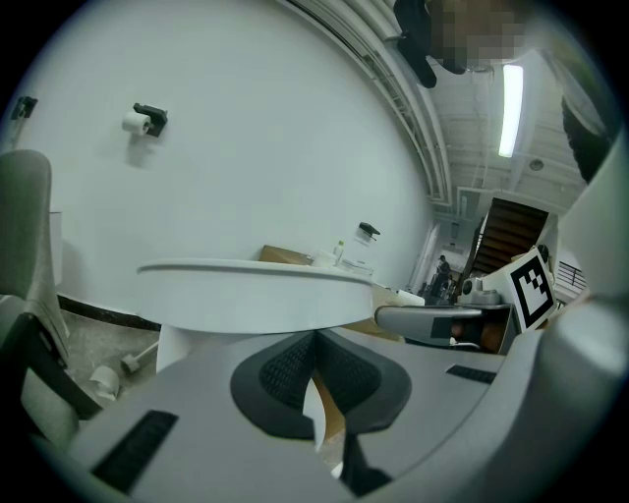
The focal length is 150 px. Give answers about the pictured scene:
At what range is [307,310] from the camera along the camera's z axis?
0.337 feet

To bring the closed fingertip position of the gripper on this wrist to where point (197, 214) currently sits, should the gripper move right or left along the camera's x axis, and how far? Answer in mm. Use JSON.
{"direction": "left", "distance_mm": 564}

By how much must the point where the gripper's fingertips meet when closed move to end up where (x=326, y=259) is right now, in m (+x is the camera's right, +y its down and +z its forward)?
(0.064, -0.022, 0.622)

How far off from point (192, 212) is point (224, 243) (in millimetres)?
225

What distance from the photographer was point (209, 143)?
0.534 m

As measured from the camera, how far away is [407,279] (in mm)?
2962

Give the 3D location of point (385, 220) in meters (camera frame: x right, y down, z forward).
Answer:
(0.876, -0.395, 1.648)

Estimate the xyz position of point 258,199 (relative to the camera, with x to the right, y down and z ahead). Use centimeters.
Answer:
(-29.4, -29.8, 77.1)

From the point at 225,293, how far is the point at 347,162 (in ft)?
4.209

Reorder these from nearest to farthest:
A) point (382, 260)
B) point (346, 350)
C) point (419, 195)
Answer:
1. point (346, 350)
2. point (382, 260)
3. point (419, 195)

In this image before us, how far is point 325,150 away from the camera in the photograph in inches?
36.31

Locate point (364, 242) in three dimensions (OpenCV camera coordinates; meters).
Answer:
(0.536, -0.119, 1.489)

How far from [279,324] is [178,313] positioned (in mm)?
71

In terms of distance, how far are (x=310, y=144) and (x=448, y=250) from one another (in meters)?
4.380

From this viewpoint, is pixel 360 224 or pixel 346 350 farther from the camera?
pixel 360 224

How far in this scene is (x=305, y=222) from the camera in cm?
99.6

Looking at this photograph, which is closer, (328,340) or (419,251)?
(328,340)

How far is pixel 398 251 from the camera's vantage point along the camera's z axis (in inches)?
84.91

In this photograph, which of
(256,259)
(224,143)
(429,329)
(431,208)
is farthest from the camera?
(431,208)

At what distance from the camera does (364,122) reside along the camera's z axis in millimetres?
1043

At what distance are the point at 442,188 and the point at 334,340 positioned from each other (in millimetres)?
3310

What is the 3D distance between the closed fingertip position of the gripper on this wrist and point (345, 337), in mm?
24

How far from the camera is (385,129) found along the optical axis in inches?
48.82

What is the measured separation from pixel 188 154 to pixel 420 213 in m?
3.247

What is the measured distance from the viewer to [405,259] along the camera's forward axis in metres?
2.489

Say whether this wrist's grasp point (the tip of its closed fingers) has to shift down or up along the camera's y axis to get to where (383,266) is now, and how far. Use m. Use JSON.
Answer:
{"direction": "down", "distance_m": 0.130}

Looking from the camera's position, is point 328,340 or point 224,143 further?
point 224,143
